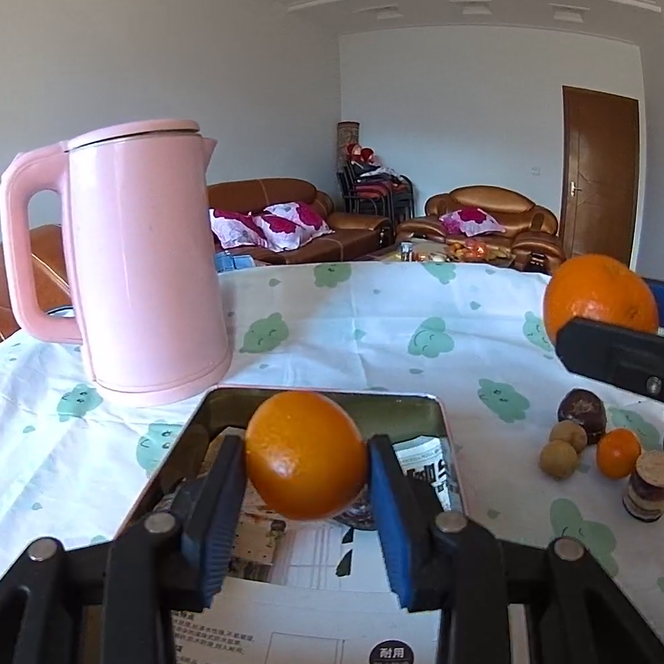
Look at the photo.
the way the tin tray at (440, 422) has to move sideways to be horizontally centred in the shot: left.
the tin tray at (440, 422) is the destination; in depth from the camera, the orange at (305, 462) goes farther
The horizontal direction the tin tray at (440, 422) must move in the image to reach the orange at (305, 462) is left.
